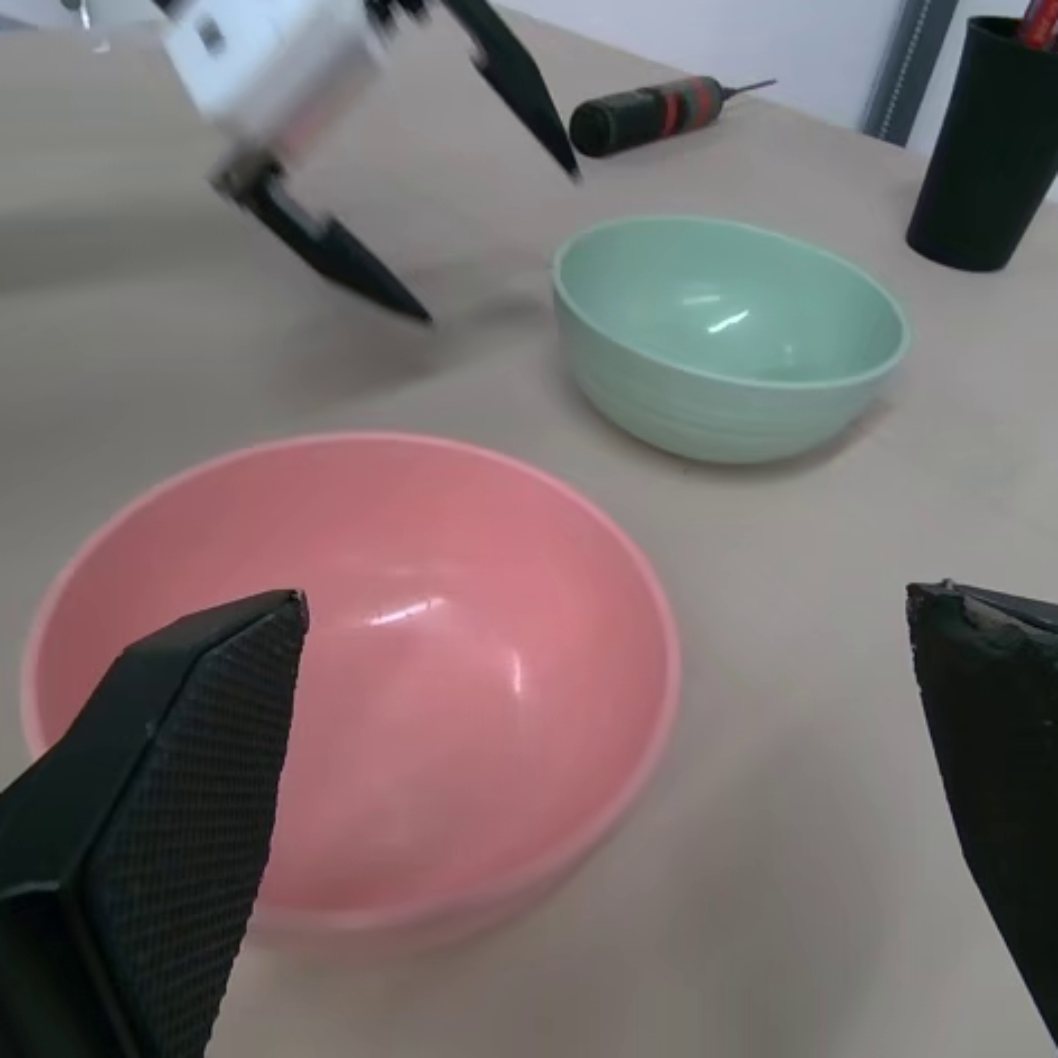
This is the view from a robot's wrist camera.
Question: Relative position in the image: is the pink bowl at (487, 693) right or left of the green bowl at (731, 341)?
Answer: left

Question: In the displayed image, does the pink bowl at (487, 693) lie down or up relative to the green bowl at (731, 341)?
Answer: down

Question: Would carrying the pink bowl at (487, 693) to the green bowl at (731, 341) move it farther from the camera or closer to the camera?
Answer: farther

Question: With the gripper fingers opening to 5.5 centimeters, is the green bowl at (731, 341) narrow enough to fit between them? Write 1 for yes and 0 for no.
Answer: 0

